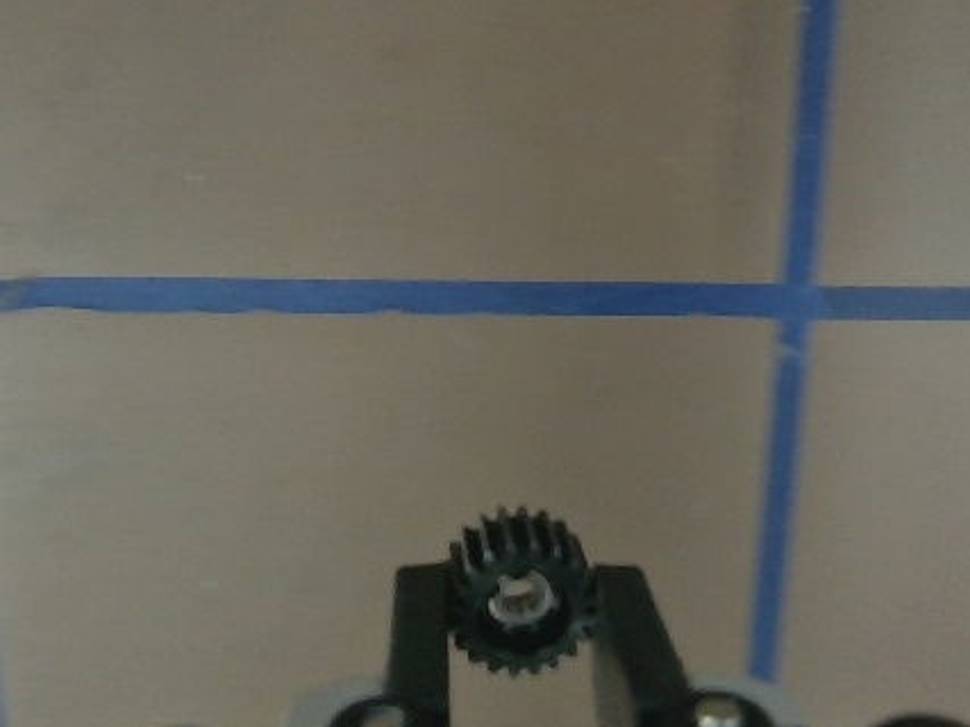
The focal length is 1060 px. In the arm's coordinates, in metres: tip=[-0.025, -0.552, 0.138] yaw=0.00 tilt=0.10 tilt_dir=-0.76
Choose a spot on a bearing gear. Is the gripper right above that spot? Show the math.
Bearing gear: pixel (523, 598)
Where the gripper would land: (518, 632)
Error right in the image ≈ 0.000 m
Error up in the image ≈ 0.009 m
Image right, in the arm's axes = (cos(yaw), sin(yaw)) = (cos(0.00), sin(0.00)) = (1.000, 0.000)
Image up, in the arm's axes = (-sin(yaw), cos(yaw)) = (0.000, 1.000)
Move = error right * image right + error up * image up = 0.000 * (1.000, 0.000) + 0.009 * (0.000, 1.000) = (0.000, 0.009) m
Target = tip + move = (-0.025, -0.552) + (0.000, 0.009) = (-0.025, -0.543) m
Length of the move = sqrt(0.000^2 + 0.009^2) = 0.009 m
Lined up (within 0.02 m)? 0.009 < 0.02, so yes
